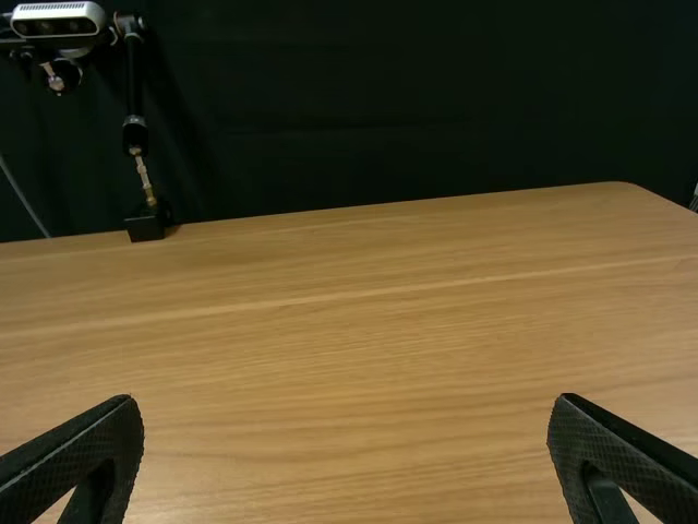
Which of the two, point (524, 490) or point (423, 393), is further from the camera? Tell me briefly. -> That's point (423, 393).
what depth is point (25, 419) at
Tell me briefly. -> It's about 31.2 cm away.
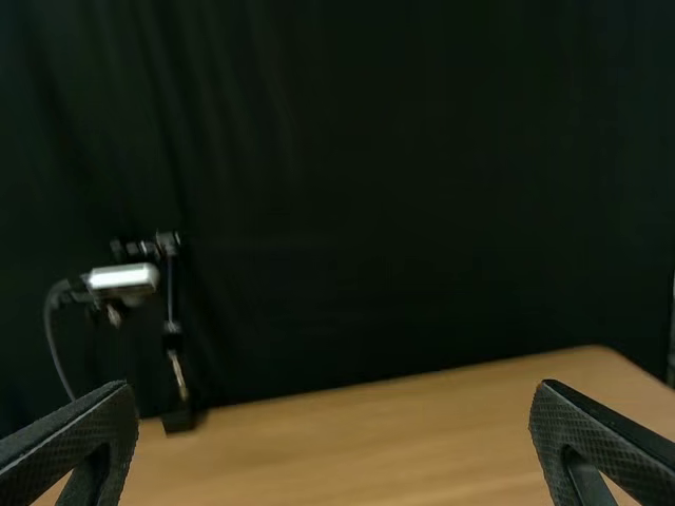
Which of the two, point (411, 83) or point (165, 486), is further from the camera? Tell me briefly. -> That's point (411, 83).
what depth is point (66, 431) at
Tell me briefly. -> It's about 7.2 cm away.
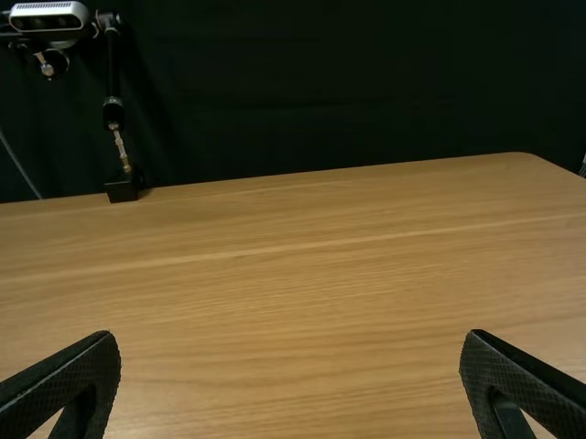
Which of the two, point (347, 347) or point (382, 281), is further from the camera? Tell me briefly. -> That's point (382, 281).
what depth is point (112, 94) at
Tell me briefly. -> It's about 57.8 cm away.
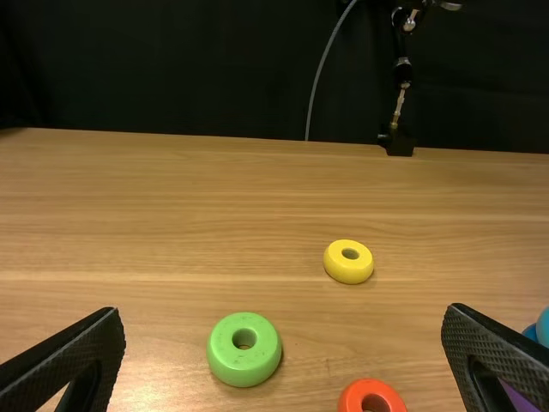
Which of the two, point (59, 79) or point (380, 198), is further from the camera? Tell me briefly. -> That's point (59, 79).
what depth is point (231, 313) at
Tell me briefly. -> It's about 27.7 cm away.
